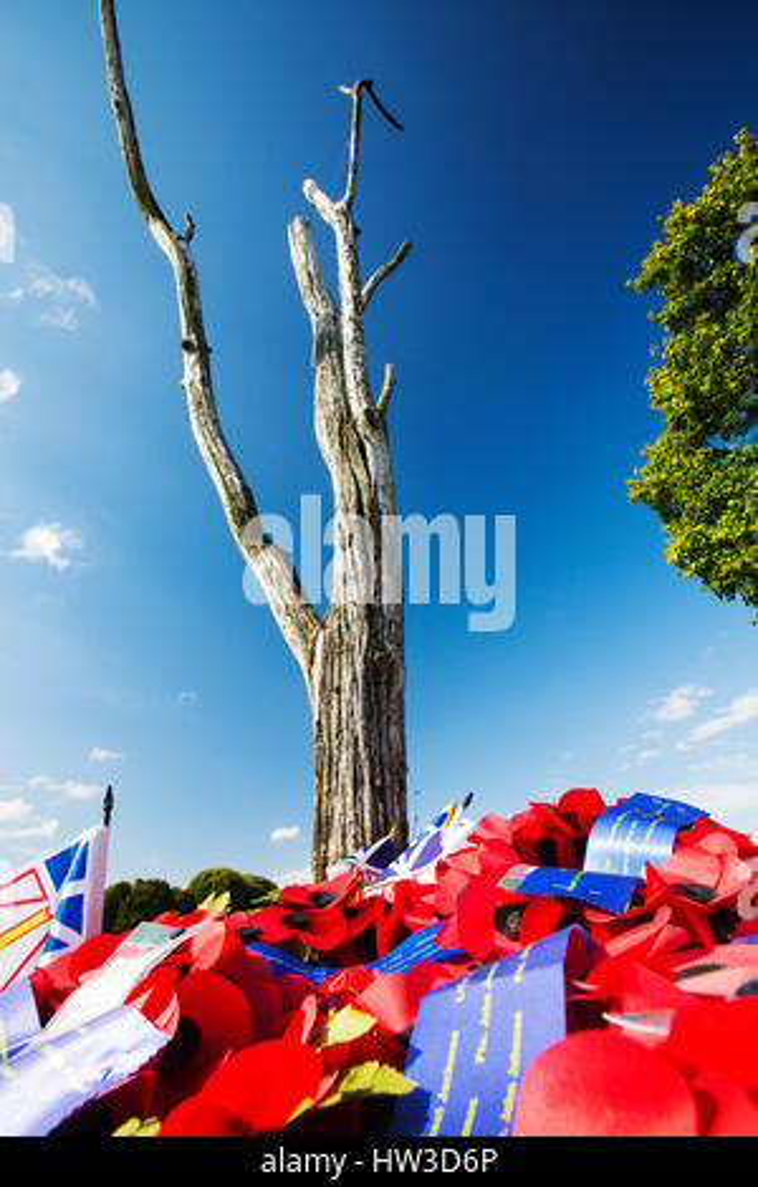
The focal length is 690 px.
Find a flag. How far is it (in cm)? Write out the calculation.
Location: (430, 844)
Edges: (382, 885), (468, 804)
Apparent span = √((468 - 382)² + (885 - 804)²) = 118 px
Actual span ≈ 11.8 cm
Depth = focal length · actual span / apparent span = 690 · 11.8 / 118 = 69.0 cm
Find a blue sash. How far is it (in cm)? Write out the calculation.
Location: (483, 1041)
Edges: (415, 1135), (569, 928)
Apparent span = √((569 - 415)² + (1135 - 928)²) = 258 px
Actual span ≈ 9.6 cm
Depth = focal length · actual span / apparent span = 690 · 9.6 / 258 = 25.7 cm
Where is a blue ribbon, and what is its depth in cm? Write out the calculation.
Location: (380, 966)
Edges: (251, 950), (461, 950)
Apparent span = 461 - 251 = 210 px
Actual span ≈ 11.9 cm
Depth = focal length · actual span / apparent span = 690 · 11.9 / 210 = 39.1 cm
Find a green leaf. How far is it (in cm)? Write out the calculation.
Location: (370, 1084)
Edges: (319, 1104), (413, 1082)
Apparent span = √((413 - 319)² + (1104 - 1082)²) = 97 px
Actual span ≈ 3.3 cm
Depth = focal length · actual span / apparent span = 690 · 3.3 / 97 = 23.5 cm
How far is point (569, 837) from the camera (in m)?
0.521
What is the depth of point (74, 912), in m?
0.530
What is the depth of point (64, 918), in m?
0.523
